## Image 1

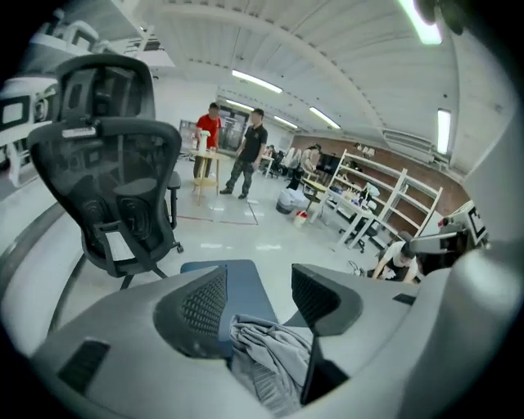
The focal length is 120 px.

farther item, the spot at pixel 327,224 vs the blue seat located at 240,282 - the spot at pixel 327,224
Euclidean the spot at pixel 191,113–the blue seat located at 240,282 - 536 cm
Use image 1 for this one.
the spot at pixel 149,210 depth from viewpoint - 42 cm
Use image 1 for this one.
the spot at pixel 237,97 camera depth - 423 cm
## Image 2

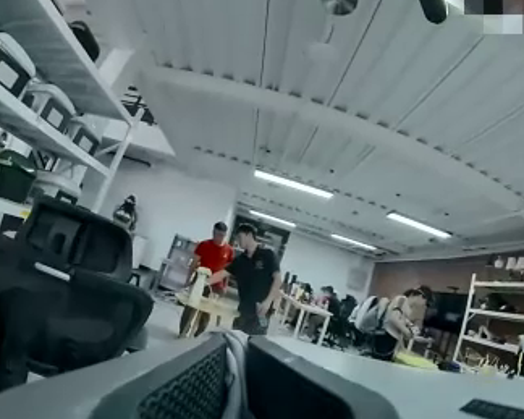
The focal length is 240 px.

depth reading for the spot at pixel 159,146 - 451 cm
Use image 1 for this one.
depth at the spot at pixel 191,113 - 348 cm
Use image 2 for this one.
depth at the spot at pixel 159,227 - 473 cm
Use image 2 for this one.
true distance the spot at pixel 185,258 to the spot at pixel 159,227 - 93 cm
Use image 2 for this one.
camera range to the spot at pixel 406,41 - 154 cm
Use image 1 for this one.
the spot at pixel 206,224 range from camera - 148 cm
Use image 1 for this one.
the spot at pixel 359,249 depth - 217 cm
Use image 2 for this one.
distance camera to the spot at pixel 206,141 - 416 cm
